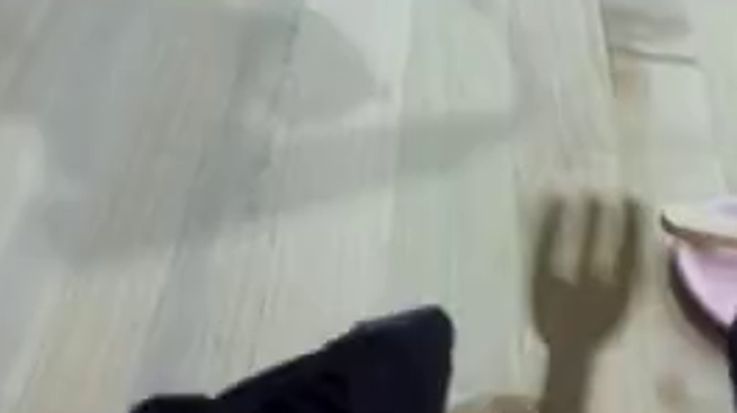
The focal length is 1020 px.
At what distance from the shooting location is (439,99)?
1.404 feet

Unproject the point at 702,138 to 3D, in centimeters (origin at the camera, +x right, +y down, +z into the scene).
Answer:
(14.5, -3.1, 43.2)

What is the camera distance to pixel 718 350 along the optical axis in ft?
1.122

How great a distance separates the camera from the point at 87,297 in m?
0.333

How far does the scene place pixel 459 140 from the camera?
0.410 m

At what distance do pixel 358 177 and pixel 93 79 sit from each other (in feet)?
0.342

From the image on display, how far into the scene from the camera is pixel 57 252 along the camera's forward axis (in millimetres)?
346

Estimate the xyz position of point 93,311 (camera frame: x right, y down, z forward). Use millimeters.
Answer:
(-80, 32, 329)

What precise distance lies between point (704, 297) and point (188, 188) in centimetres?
18.4

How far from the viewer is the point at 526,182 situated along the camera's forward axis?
0.396m

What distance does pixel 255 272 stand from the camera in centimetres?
34.8

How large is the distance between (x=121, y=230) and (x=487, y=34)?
0.194 m

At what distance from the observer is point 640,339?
342 millimetres

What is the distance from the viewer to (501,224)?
377 millimetres

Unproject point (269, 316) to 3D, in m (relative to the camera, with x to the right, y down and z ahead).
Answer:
(-0.030, 0.035, 0.334)

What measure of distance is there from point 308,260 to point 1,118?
11.9cm
